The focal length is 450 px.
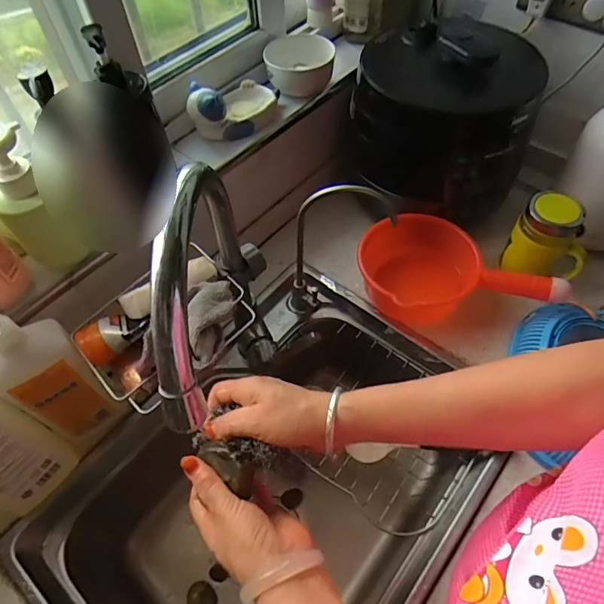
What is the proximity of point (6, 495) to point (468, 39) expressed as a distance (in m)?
0.843

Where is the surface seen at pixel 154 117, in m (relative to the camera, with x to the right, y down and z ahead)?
(-0.176, -0.220, 0.532)

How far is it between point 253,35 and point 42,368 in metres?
0.554

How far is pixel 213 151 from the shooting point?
66.6 cm

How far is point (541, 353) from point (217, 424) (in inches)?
11.31

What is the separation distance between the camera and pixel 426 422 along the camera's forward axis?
1.202 feet

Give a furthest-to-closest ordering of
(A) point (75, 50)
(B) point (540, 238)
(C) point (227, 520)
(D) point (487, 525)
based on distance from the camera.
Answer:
(B) point (540, 238) > (A) point (75, 50) > (D) point (487, 525) > (C) point (227, 520)

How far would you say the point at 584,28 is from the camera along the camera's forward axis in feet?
2.231

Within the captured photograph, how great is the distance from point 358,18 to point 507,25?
23.8 centimetres

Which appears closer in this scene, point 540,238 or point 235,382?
point 235,382

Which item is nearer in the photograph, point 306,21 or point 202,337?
point 202,337

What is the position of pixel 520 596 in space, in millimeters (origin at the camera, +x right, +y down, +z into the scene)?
(125, 168, 255)

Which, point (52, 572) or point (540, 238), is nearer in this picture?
point (52, 572)

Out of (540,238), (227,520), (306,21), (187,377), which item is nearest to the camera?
(187,377)

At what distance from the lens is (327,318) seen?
721 millimetres

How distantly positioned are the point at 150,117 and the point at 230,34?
0.252 meters

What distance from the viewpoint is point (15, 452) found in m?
0.493

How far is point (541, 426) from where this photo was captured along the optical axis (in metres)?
0.347

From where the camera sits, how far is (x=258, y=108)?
0.675m

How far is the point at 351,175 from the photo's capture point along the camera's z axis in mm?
735

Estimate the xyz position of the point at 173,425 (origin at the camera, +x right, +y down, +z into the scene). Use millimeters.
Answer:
(-91, 87, 318)

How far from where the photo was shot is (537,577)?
10.06 inches

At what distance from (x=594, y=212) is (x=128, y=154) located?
67.5 cm
